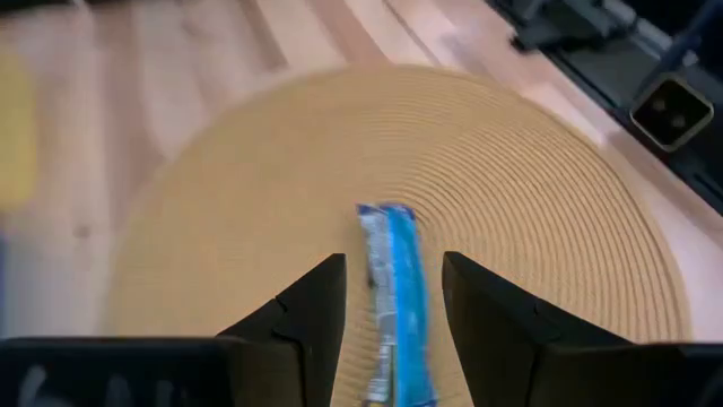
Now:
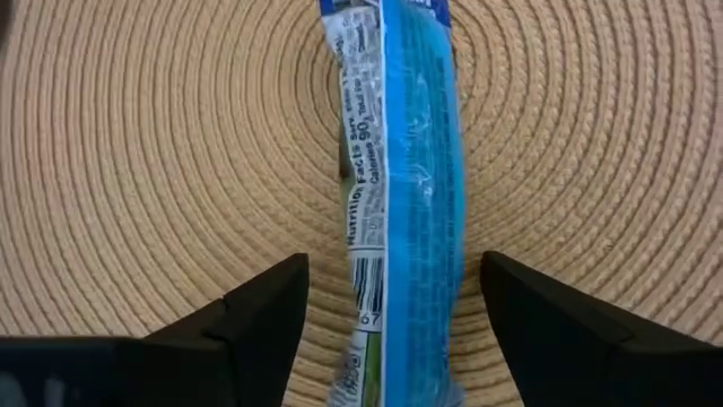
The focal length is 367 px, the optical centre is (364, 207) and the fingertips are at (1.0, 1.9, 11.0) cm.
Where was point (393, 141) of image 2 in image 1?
[396, 265]
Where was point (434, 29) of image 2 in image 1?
[410, 223]
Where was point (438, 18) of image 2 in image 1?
[411, 218]
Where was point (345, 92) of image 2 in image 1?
[371, 246]
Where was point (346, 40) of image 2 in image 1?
[371, 225]
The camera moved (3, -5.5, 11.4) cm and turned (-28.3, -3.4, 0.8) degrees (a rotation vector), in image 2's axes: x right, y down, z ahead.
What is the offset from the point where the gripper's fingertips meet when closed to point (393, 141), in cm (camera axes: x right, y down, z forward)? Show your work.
In image 1: (396, 265)
Lens distortion: small
Corrected for the turn = (396, 265) rotated by (28.3, 3.4, -0.8) degrees = (420, 77)
Disparity in y = 77 - 141 = -64 px
Pixels from centre = 77 - 207 = -130 px
Depth = (focal length × move down - pixels from centre × move ahead) / disparity = (367 × (-5.5) - (-130) × 11.4) / (-64) = (-2018.5 - (-1482)) / (-64) = -536.5 / (-64) = 8.4 cm
Right of the camera = (x - centre x) × depth / focal length = (393 - 364) × 8.4 / 367 = 0.7 cm
Down from the camera = (y - centre y) × depth / focal length = (141 - 207) × 8.4 / 367 = -1.5 cm
Offset = (right, down, depth) - fingertips = (0.7, -1.5, 8.4) - (1.0, 1.9, 11.0) = (-0.3, -3.4, -2.6) cm
Between the fingers? no
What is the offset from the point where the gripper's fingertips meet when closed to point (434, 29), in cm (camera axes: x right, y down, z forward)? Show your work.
In image 1: (410, 223)
Lens distortion: small
Corrected for the turn = (410, 223) rotated by (28.3, 3.4, -0.8) degrees = (438, 28)
Disparity in x = 438 - 434 = 4 px, too small to triangulate
Depth ≈ 10.5 cm
Right of the camera = (x - centre x) × depth / focal length = (434 - 364) × 10.5 / 367 = 2.0 cm
Down from the camera = (y - centre y) × depth / focal length = (29 - 207) × 10.5 / 367 = -5.1 cm
Offset = (right, down, depth) - fingertips = (2.0, -5.1, 10.5) - (1.0, 1.9, 11.0) = (1.0, -7.0, -0.5) cm
Between the fingers? no
